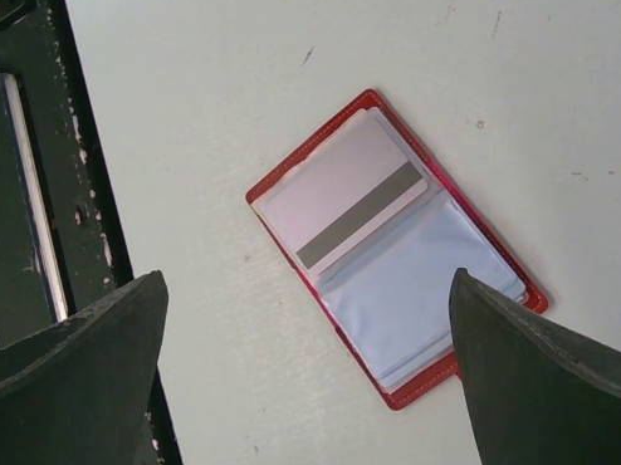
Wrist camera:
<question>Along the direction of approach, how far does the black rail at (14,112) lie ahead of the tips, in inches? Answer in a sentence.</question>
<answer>The remaining forward travel before the fingers are even with the black rail at (14,112) is 10.1 in.</answer>
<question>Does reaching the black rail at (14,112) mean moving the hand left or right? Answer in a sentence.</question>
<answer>Aligning the TCP with the black rail at (14,112) requires a shift to the left.</answer>
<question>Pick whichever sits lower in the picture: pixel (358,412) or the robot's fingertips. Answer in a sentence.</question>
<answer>Pixel (358,412) is lower in the picture.</answer>
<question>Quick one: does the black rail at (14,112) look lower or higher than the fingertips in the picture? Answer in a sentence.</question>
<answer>The black rail at (14,112) is higher in the picture.</answer>
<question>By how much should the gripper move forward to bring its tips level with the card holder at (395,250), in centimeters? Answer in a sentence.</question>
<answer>The card holder at (395,250) lies ahead of the gripper tips, along the gripper axis, by 9.8 cm.</answer>
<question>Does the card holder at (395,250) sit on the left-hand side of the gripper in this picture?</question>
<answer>nope</answer>
